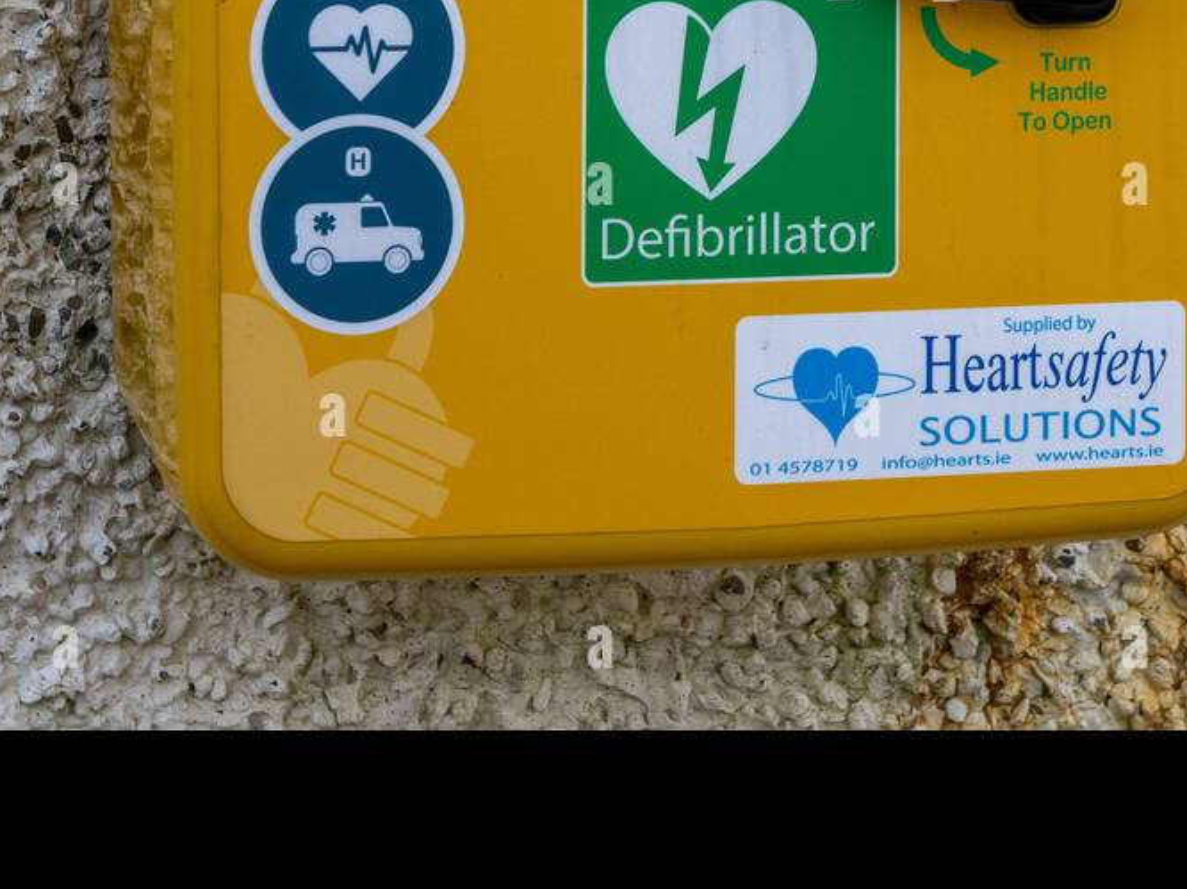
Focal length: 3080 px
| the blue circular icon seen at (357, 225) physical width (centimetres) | 7.6 |
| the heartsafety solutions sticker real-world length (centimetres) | 16.3 |
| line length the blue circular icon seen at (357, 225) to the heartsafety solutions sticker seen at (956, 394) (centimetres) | 22.3 |
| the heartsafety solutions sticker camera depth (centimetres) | 111.5 |
